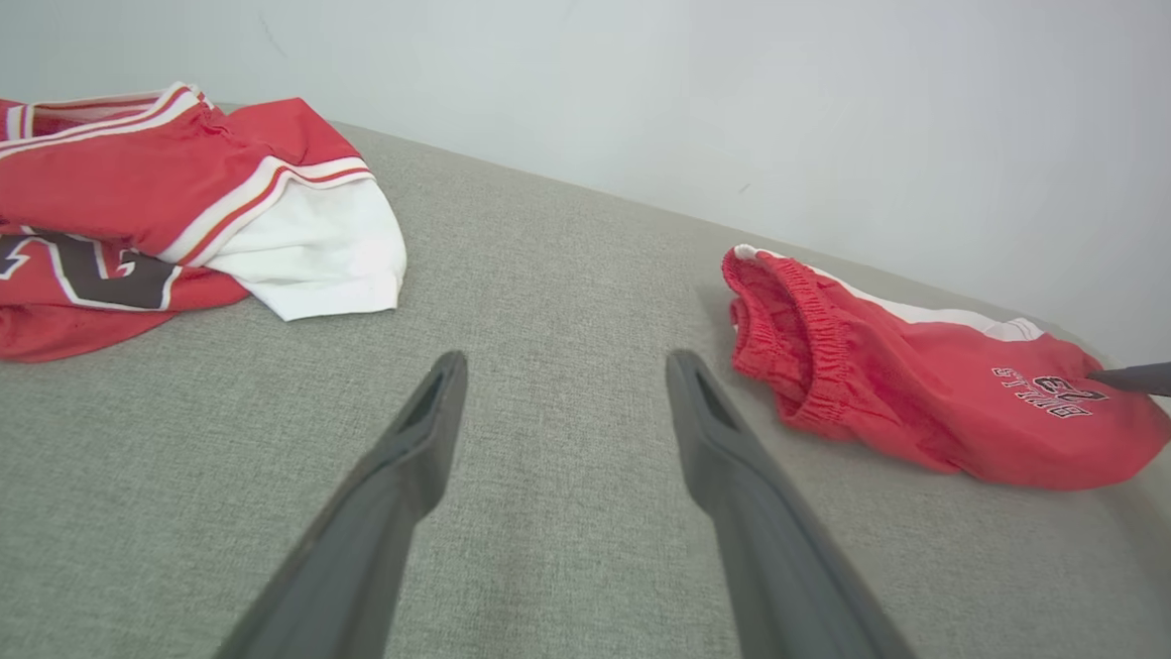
The span of the white sleeve from edge to edge is 9.6 centimeters.
The z-distance from the camera to the garment at (951, 388) is 26.7 centimeters.
In this image, the depth of the white sleeve is roughly 25.5 centimeters.
